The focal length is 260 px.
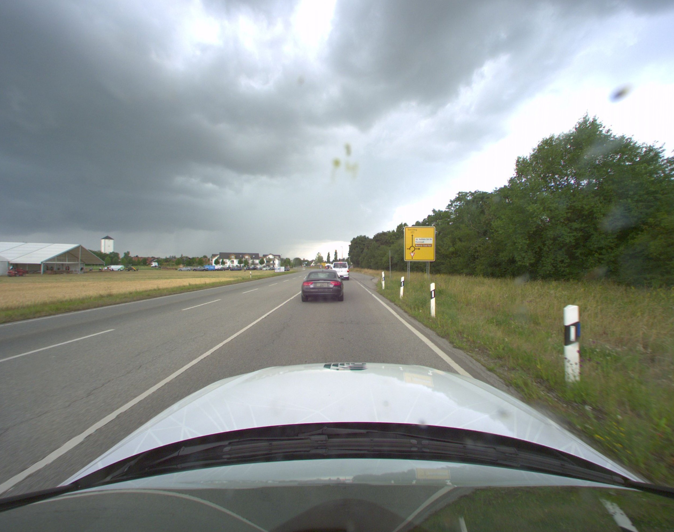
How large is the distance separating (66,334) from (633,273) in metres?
21.1

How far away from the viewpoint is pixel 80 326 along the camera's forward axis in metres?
7.35

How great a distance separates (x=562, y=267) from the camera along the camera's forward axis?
15329 millimetres

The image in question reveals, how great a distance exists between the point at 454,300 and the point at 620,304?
4.73 meters

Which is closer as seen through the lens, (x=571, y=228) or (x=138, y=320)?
(x=138, y=320)

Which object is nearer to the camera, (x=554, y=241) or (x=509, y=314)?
(x=509, y=314)

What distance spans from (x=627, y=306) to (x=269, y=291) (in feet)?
49.8

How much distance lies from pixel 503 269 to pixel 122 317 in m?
24.9

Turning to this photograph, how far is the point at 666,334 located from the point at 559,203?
40.2ft

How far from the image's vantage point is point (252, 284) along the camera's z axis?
24540 millimetres

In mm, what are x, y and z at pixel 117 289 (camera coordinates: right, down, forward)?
(-15715, 1703, 18901)

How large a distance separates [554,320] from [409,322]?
12.4ft

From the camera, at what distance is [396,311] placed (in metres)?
8.82

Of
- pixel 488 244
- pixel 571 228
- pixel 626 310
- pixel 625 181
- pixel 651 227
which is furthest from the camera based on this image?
pixel 488 244

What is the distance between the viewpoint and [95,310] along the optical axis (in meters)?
10.3

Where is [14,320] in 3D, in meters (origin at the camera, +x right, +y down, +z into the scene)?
(-10.01, 1.68, 8.26)

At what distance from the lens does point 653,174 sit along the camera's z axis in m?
12.9

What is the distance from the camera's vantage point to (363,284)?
2114 cm

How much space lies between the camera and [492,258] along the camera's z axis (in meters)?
21.9

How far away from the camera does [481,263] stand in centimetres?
2275

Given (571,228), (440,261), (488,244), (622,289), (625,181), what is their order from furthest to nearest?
(440,261), (488,244), (571,228), (625,181), (622,289)

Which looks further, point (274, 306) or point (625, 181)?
point (625, 181)

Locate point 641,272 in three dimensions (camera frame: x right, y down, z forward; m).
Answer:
(13.96, 0.30, 11.67)
